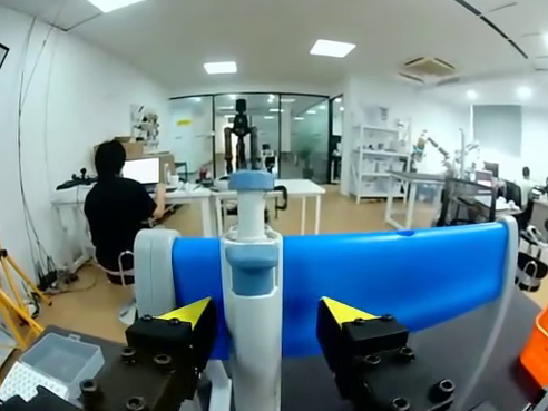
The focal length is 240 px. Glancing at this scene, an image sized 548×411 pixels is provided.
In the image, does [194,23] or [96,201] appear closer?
[96,201]

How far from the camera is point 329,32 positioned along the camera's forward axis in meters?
2.481

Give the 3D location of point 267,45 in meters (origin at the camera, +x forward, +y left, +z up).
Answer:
(3.024, 0.071, 2.460)

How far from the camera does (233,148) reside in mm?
2929

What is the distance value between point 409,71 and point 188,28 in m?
3.684

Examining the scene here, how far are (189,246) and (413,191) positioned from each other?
302.4cm

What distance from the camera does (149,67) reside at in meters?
3.321

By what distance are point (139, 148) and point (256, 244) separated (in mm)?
3975

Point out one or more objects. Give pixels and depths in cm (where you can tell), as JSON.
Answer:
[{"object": "tip box", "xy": [43, 361]}, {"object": "blue stand", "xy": [399, 273], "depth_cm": 12.2}, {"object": "pipette", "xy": [252, 346], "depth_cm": 8.8}]

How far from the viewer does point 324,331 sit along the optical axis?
3.80 inches

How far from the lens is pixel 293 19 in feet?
7.269

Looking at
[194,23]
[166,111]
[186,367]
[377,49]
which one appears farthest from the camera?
[166,111]

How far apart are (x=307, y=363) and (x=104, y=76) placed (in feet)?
12.286

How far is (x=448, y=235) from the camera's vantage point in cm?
13.0

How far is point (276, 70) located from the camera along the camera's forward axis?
4.207 m

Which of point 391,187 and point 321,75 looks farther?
point 321,75

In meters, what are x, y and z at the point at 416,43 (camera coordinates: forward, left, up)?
(2.227, -1.953, 2.214)

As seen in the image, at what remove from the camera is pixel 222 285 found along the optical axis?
110mm
